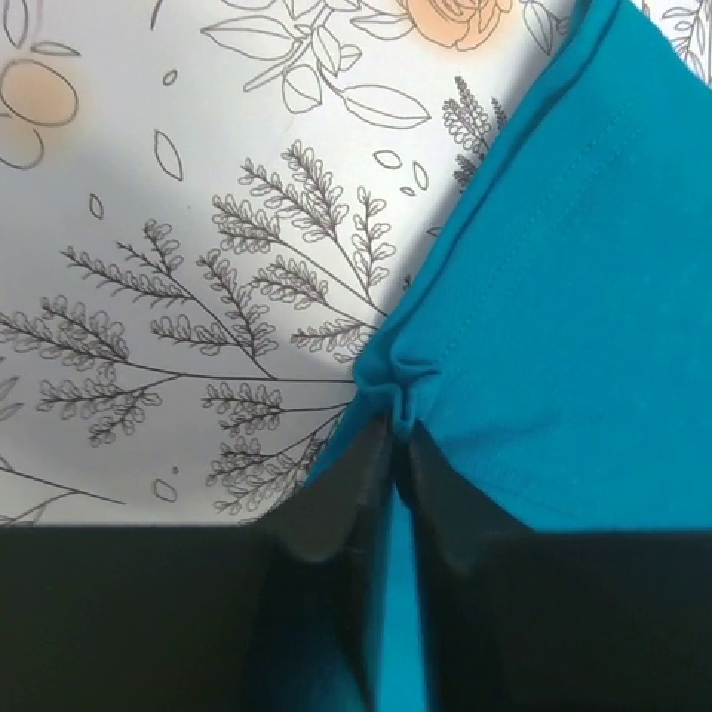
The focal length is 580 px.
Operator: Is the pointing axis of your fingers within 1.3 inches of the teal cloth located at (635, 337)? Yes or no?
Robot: no
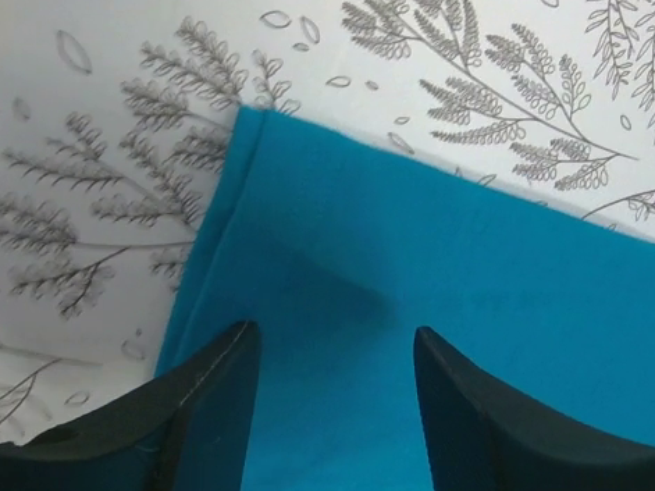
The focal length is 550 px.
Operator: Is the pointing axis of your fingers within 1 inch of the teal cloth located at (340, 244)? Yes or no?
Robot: yes
